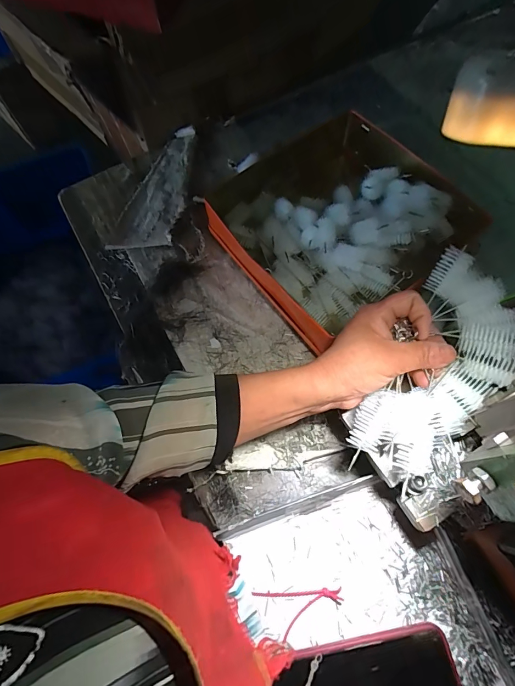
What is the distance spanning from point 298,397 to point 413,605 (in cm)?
23.1

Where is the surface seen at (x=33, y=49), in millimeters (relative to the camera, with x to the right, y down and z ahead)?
(-306, -402, 502)

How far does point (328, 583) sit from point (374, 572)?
0.150 feet

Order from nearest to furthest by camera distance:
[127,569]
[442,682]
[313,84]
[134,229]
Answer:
[127,569] → [442,682] → [134,229] → [313,84]

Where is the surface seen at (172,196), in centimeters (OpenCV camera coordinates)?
(-12.5, -21.6, 54.2)

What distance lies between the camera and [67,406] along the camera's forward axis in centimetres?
27.8

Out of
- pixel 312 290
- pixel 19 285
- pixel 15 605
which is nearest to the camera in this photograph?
pixel 15 605

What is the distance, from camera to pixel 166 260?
1.675 feet

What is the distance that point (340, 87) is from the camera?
2.165 feet

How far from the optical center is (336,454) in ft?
1.32

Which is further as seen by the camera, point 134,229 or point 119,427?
point 134,229

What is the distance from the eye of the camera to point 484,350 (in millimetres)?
303

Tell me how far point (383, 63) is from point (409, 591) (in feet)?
2.63

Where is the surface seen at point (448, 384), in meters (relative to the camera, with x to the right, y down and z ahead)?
(0.162, 0.035, 0.310)

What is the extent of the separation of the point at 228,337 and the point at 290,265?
119 millimetres

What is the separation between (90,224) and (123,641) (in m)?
0.52

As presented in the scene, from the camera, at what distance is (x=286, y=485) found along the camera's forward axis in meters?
0.40

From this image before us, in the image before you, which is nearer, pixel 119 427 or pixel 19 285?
pixel 119 427

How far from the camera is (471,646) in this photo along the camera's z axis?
1.075 feet

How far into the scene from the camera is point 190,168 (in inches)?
22.09

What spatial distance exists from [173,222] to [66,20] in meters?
0.24

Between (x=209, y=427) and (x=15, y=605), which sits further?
(x=209, y=427)

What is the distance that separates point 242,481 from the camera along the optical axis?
396 mm
